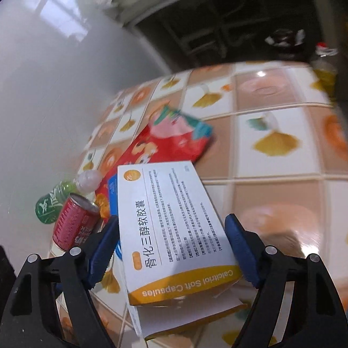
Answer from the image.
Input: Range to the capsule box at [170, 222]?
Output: 10.4 cm.
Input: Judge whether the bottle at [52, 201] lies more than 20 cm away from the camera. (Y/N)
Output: Y.
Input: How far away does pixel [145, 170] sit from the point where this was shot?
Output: 14.3 cm.
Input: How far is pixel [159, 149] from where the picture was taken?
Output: 23.5 cm.
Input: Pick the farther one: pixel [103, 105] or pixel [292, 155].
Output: Pixel [103, 105].
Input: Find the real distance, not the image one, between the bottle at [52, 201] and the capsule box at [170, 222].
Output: 29.1 cm.
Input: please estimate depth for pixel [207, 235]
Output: 9.8 cm.
